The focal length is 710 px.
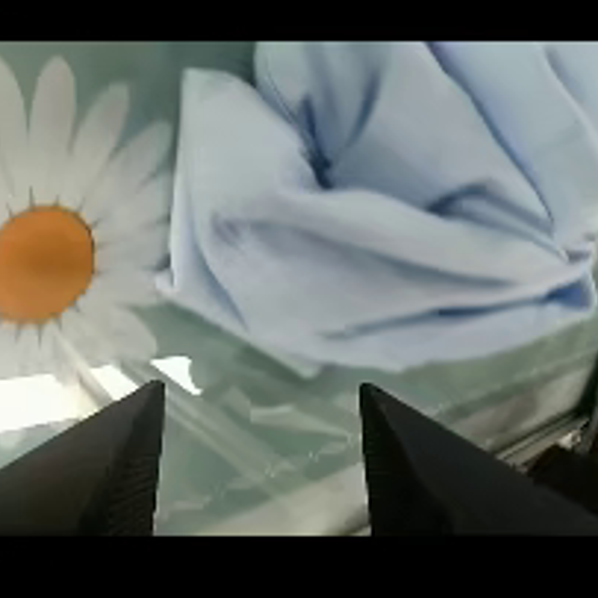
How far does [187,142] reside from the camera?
0.24 meters

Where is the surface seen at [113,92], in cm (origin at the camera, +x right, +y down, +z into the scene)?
(-5.8, -6.4, 21.9)

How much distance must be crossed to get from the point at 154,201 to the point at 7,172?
55 mm

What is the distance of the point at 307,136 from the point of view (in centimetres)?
28.7

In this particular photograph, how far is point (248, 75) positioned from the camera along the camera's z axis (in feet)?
0.84

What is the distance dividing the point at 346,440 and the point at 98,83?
9.95 inches

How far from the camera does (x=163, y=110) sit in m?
0.23

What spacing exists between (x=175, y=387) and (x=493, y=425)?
14.44 inches

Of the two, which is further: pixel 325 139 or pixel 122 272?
pixel 325 139

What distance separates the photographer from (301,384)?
0.35 metres

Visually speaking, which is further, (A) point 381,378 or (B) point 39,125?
(A) point 381,378

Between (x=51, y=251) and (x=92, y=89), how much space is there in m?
0.05

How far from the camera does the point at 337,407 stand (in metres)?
0.38

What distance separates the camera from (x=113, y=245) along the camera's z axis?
0.775ft

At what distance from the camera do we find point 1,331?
21.5cm

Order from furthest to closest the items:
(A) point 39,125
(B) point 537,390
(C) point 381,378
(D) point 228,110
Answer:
(B) point 537,390, (C) point 381,378, (D) point 228,110, (A) point 39,125

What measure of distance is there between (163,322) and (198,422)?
5.8 cm

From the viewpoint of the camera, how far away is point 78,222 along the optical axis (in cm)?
22.3

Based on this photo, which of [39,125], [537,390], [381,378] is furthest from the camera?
[537,390]

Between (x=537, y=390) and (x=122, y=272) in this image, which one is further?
(x=537, y=390)

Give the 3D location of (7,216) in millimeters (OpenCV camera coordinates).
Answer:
(-86, -24, 205)

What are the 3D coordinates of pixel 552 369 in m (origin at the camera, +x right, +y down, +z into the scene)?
(0.226, 0.063, 0.639)

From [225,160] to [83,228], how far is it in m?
0.06
